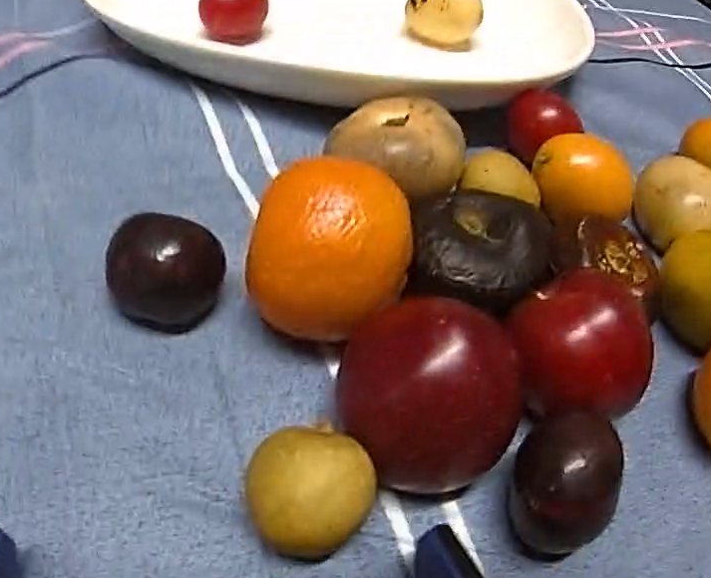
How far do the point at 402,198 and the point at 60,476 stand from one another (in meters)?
0.104

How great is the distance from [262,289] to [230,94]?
112 millimetres

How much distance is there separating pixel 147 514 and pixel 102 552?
1.3cm

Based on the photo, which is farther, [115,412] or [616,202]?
[616,202]

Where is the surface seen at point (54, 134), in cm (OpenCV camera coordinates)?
(-10.8, -6.1, 20.4)

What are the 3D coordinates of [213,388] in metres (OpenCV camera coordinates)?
(-0.034, 0.024, 0.145)

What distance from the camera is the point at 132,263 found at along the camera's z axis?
0.145m

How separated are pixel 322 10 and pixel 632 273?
20.7cm

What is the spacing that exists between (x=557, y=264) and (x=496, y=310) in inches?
1.09

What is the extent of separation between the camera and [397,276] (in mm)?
145

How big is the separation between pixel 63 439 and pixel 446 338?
0.089m

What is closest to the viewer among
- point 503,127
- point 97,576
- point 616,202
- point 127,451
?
point 97,576

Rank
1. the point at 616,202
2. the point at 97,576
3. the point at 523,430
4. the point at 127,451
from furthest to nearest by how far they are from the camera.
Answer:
the point at 616,202
the point at 523,430
the point at 127,451
the point at 97,576

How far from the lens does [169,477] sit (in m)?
0.127

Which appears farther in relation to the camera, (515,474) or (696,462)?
(696,462)

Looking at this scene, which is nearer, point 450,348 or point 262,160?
point 450,348

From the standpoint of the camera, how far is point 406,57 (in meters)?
0.270

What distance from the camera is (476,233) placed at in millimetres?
168

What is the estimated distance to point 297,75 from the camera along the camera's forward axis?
19.9cm

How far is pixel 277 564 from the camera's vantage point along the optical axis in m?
0.118

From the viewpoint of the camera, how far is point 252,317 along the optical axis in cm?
16.2

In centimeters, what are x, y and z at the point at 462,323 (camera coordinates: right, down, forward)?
(2.2, 0.7, 12.5)

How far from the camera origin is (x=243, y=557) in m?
0.118
